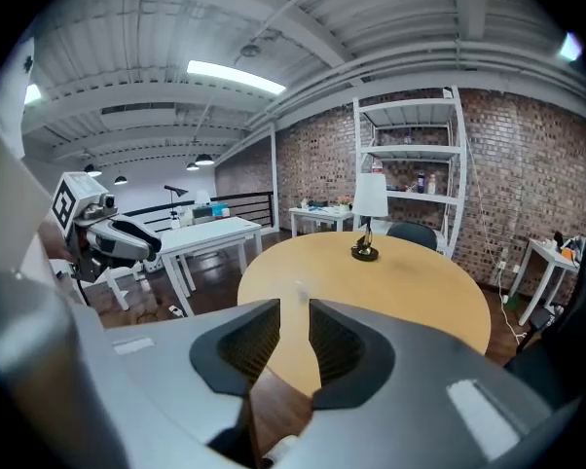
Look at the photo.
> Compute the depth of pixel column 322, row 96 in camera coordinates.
Around 192 cm.
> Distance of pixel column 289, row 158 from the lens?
Estimated at 290 cm.
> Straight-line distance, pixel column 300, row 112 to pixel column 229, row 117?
Best guess: 171 cm.
